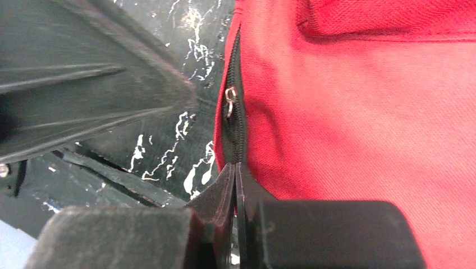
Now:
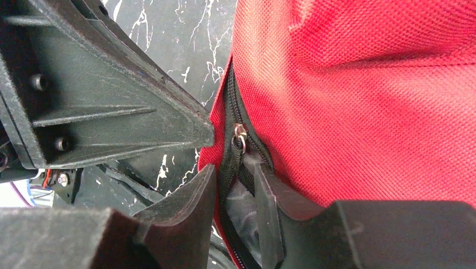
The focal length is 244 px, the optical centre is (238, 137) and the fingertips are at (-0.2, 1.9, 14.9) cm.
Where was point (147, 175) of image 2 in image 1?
[119, 157]
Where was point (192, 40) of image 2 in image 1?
[172, 16]
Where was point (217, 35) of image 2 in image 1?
[200, 12]
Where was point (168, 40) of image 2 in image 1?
[142, 13]
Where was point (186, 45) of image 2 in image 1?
[164, 20]
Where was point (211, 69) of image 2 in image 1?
[194, 47]
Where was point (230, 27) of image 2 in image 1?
[216, 6]
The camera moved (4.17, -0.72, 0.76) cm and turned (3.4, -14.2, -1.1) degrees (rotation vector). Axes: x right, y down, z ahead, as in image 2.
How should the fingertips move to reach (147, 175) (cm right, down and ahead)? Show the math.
Match in image 1: (119, 157)
Lens distortion: small
With the camera's turn undone = (119, 157) rotated by (-3.4, 14.2, 1.1) degrees = (186, 168)
Parallax in x = 186 - 147 = 39 px
Pixels from centre = 186 - 238 = -52 px
Depth = (focal length × move right - pixels from centre × move ahead) / parallax = (244 × 4.17 - (-52) × 0.76) / 39 = (1017.48 - (-39.52)) / 39 = 1057 / 39 = 27.1 cm
Right of the camera = (x - centre x) × depth / focal length = (147 - 238) × 27.1 / 244 = -10.1 cm
Down from the camera = (y - centre y) × depth / focal length = (175 - 137) × 27.1 / 244 = 4.2 cm
Offset = (right, down, depth) - fingertips = (-10.1, 4.2, 27.1) - (-0.2, 1.9, 14.9) = (-9.9, 2.3, 12.2) cm
If I closed now, would that point be between the fingertips? no
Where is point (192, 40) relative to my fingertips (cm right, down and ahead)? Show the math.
Match in image 1: (172, 16)
Lens distortion: small
With the camera's turn undone = (172, 16) rotated by (-3.4, 14.2, 1.1) degrees = (237, 37)
Parallax in x = 237 - 192 = 45 px
Pixels from centre = 237 - 238 = -1 px
Depth = (focal length × move right - pixels from centre × move ahead) / parallax = (244 × 4.17 - (-1) × 0.76) / 45 = (1017.48 - (-0.76)) / 45 = 1018.24 / 45 = 22.6 cm
Right of the camera = (x - centre x) × depth / focal length = (192 - 238) × 22.6 / 244 = -4.3 cm
Down from the camera = (y - centre y) × depth / focal length = (40 - 137) × 22.6 / 244 = -9.0 cm
Offset = (right, down, depth) - fingertips = (-4.3, -9.0, 22.6) - (-0.2, 1.9, 14.9) = (-4.1, -10.9, 7.7) cm
If I closed now, would that point be between the fingertips? no
